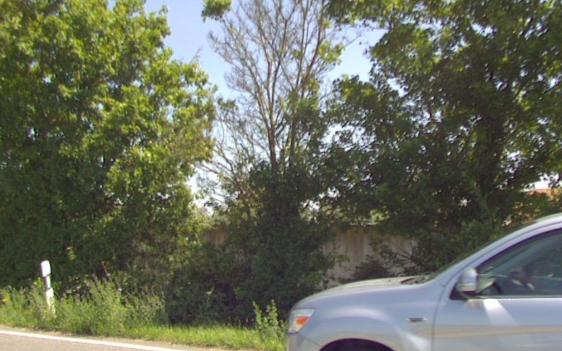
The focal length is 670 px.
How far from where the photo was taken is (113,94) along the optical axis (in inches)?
535

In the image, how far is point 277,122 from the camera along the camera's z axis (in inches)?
426

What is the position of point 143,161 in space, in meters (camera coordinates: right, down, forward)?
(-2.54, -0.24, 12.37)

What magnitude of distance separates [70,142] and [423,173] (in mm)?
7068

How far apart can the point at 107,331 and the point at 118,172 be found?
14.2ft

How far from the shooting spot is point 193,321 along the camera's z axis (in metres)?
10.5

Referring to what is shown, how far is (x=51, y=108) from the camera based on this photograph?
1282 centimetres

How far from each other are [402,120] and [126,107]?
5.42 metres

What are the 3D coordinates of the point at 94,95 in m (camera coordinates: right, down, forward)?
(-3.55, -1.46, 12.75)

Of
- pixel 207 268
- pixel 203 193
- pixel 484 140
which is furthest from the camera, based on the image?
pixel 203 193

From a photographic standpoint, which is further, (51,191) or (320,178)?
(51,191)

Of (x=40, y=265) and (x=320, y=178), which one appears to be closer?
(x=320, y=178)

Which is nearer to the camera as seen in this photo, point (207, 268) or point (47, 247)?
point (207, 268)

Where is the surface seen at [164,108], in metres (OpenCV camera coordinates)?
(-2.60, -1.44, 15.04)

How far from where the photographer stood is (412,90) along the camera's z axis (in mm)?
10105

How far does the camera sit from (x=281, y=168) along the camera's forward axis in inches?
425

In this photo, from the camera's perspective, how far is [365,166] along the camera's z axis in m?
10.2

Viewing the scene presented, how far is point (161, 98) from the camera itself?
543 inches

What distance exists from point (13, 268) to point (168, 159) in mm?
4135

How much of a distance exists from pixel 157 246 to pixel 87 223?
1.48 metres

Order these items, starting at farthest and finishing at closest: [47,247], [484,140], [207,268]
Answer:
[47,247] → [207,268] → [484,140]

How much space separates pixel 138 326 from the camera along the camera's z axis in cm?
923

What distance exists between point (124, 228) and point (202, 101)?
2.84 meters
